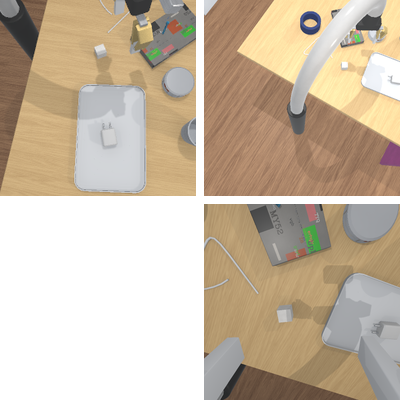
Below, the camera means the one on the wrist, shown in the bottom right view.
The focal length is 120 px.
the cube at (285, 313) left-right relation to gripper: left
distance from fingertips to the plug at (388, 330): 26.6 cm
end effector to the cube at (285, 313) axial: 14.8 cm
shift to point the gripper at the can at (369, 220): 10.3 cm right and 12.1 cm up
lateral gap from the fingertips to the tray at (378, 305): 16.8 cm right
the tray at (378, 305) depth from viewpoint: 28.1 cm
